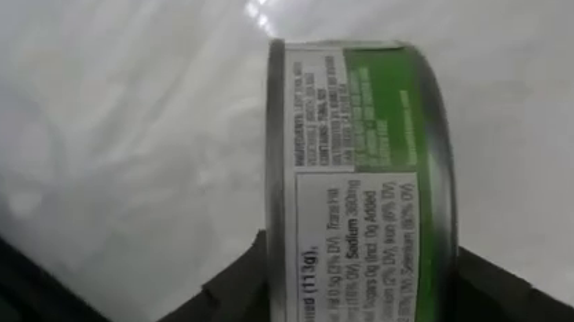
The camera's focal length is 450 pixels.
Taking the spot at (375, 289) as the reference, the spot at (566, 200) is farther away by 78 mm.
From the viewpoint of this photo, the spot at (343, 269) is 77 mm away.
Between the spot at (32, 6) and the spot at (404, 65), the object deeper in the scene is the spot at (32, 6).
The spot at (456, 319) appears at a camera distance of 79 mm.
